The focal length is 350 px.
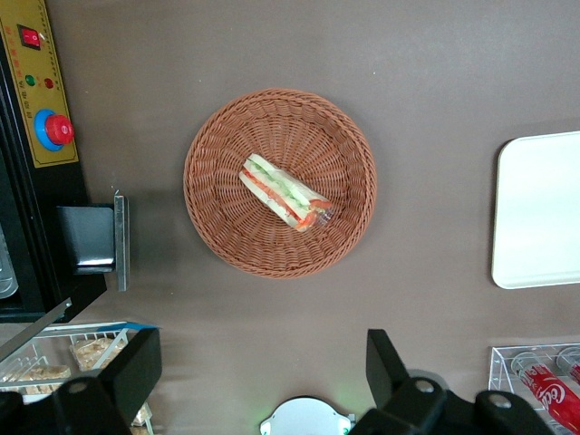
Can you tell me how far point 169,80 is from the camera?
0.542 meters

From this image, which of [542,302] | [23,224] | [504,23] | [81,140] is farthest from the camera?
[542,302]

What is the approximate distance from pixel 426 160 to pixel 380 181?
80mm

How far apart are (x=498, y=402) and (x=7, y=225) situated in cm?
56.2

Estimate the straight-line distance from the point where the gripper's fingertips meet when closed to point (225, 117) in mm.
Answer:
407

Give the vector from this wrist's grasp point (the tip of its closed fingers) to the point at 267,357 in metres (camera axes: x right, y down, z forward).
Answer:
(-0.037, 0.215, 0.531)

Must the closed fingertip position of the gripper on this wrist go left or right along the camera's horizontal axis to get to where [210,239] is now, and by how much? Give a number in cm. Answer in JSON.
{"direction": "left", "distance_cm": 11.9}

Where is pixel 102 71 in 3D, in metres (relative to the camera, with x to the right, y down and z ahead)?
(-0.294, -0.234, 0.540)

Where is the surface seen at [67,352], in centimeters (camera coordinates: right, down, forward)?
(-45.2, 26.3, 70.1)

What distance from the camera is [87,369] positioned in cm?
66.9

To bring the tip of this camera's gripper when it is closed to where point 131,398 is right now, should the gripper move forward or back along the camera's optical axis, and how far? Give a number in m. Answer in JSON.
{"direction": "back", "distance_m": 0.042}

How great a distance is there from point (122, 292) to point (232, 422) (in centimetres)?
36.5

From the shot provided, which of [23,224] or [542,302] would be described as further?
[542,302]

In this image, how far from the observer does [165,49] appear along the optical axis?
0.529 meters

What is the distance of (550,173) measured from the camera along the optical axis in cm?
56.6

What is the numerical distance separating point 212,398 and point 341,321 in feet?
1.057

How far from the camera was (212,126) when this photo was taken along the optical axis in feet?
1.666

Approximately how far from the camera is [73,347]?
0.668 metres

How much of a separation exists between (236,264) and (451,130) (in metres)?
0.404

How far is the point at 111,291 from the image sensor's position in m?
0.659

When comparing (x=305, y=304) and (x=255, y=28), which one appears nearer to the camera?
(x=255, y=28)

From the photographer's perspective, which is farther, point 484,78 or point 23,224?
point 484,78

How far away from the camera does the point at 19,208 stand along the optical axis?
1.485 feet

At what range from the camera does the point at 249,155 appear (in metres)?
0.560

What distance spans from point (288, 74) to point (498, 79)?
318 millimetres

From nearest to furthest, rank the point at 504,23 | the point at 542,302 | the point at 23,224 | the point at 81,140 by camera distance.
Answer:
the point at 23,224, the point at 504,23, the point at 81,140, the point at 542,302

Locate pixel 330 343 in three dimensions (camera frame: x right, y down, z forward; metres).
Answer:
(0.073, 0.236, 0.680)
